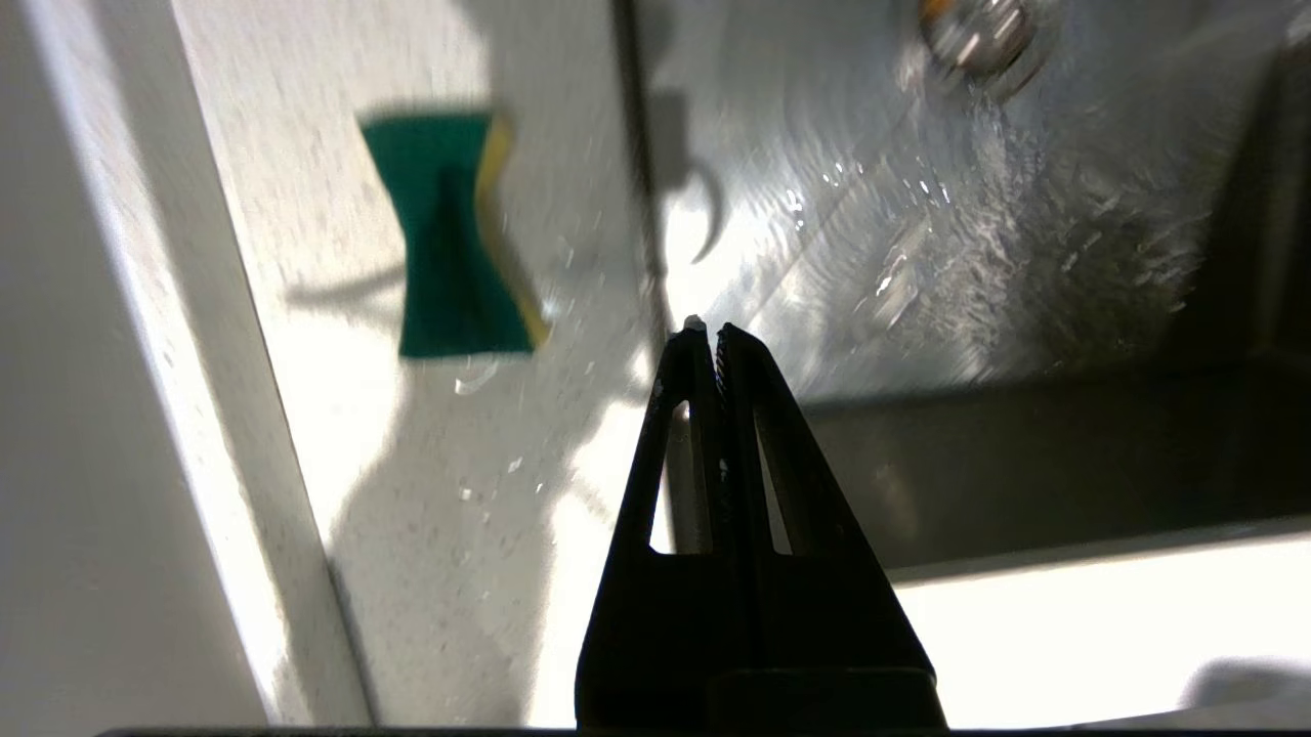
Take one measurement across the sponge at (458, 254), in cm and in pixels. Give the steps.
Real size: about 9.2 cm
Edge pixels: (434, 114), (475, 353)
Size in the image = sqrt((475 - 434)^2 + (353 - 114)^2) = 242 px
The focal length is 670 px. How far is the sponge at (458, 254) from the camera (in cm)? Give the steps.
Distance from the camera = focal length * real size / size in the image = 670 * 9.2 / 242 = 25.5 cm
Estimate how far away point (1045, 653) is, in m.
0.362
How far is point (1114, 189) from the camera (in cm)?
51.7
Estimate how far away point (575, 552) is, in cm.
32.5
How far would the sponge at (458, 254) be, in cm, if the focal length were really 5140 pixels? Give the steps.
Distance from the camera = focal length * real size / size in the image = 5140 * 9.2 / 242 = 195.4 cm
